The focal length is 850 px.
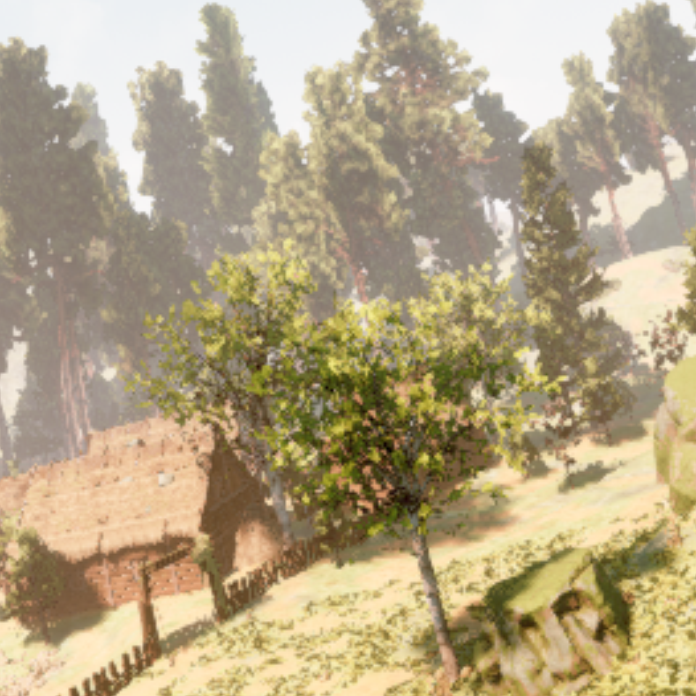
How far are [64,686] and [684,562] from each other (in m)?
30.9

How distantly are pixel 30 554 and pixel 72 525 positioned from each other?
270 cm

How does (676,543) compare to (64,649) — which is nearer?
(676,543)

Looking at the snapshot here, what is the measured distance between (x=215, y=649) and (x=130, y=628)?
12578 millimetres

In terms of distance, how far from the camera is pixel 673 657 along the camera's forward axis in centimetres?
1988

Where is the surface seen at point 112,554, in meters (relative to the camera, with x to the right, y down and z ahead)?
(-13.04, 10.98, 51.00)

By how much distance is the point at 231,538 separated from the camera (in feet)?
174

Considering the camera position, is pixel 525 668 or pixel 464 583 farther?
pixel 464 583

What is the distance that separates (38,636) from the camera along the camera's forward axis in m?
50.7

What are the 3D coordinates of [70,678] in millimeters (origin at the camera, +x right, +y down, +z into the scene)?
(-13057, 15153, 44431)

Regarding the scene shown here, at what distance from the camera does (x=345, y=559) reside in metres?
45.5

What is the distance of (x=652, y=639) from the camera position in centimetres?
2094

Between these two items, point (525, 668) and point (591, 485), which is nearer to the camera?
point (525, 668)

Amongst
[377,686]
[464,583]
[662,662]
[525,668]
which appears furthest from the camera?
[464,583]

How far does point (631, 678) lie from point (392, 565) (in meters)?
22.7

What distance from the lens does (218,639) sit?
3738 centimetres

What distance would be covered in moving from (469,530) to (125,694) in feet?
65.4

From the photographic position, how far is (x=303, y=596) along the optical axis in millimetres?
40079

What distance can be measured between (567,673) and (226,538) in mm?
33787

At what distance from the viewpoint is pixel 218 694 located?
3093 centimetres

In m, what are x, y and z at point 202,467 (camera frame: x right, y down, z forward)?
(-8.30, 6.40, 51.65)

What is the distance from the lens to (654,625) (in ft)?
70.6

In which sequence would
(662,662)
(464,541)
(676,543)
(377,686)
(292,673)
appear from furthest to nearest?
(464,541) → (292,673) → (377,686) → (676,543) → (662,662)
